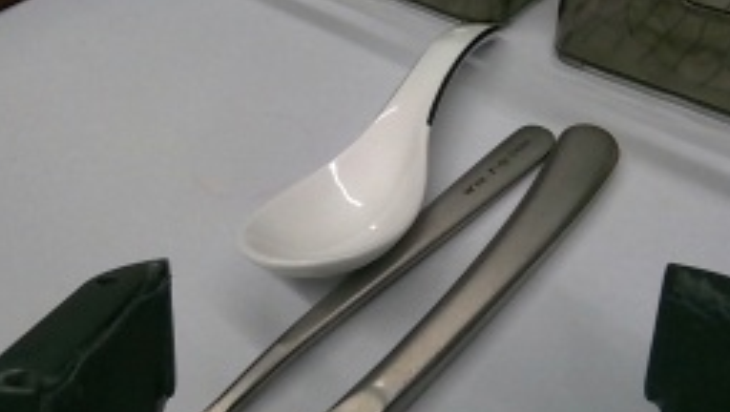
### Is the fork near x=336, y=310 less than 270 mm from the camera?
Yes

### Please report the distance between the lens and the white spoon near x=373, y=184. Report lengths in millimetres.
178

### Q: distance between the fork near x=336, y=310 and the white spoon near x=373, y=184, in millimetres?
42

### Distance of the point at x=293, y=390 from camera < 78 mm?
No

